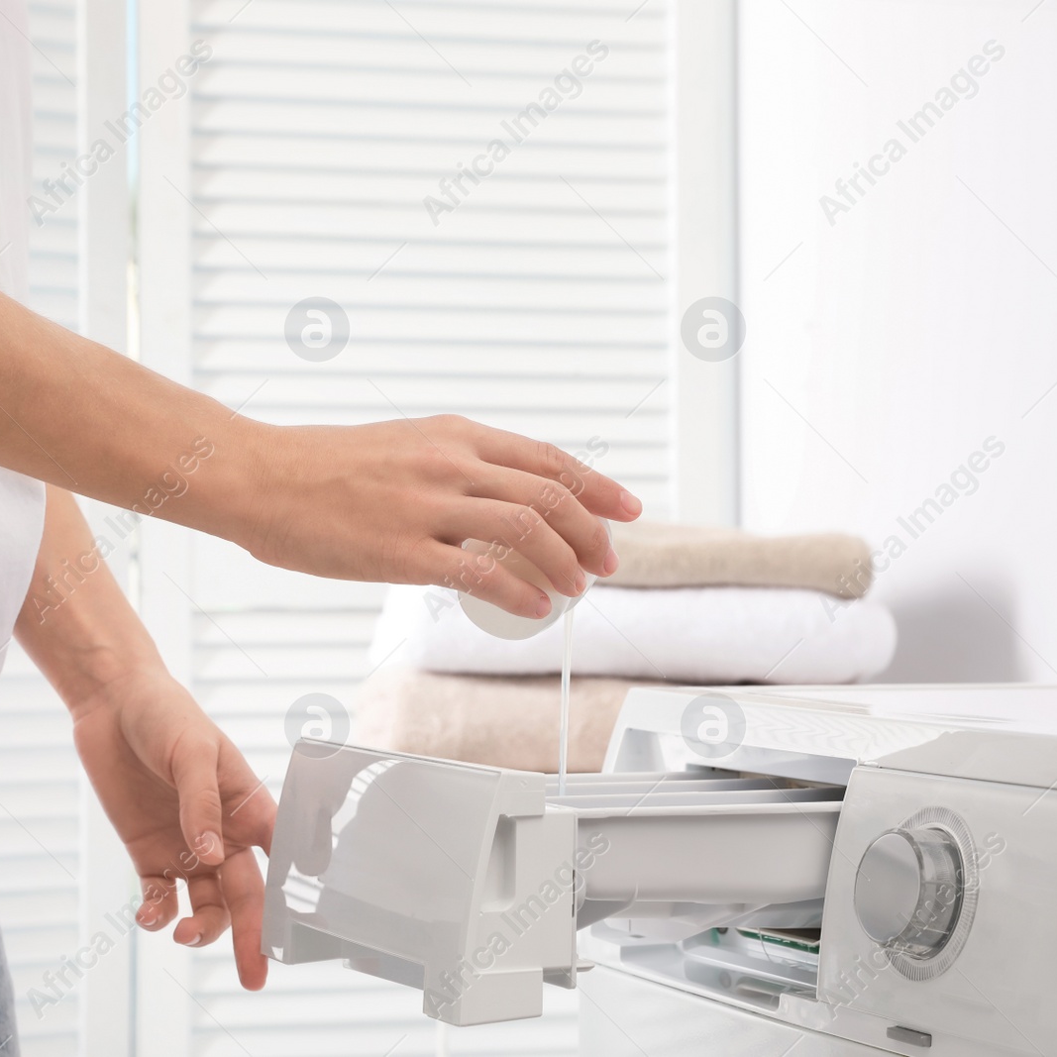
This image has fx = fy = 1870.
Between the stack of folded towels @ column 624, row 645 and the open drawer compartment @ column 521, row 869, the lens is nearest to the open drawer compartment.
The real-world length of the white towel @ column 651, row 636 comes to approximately 0.33 metres.
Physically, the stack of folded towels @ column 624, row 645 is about 0.33 metres in length.
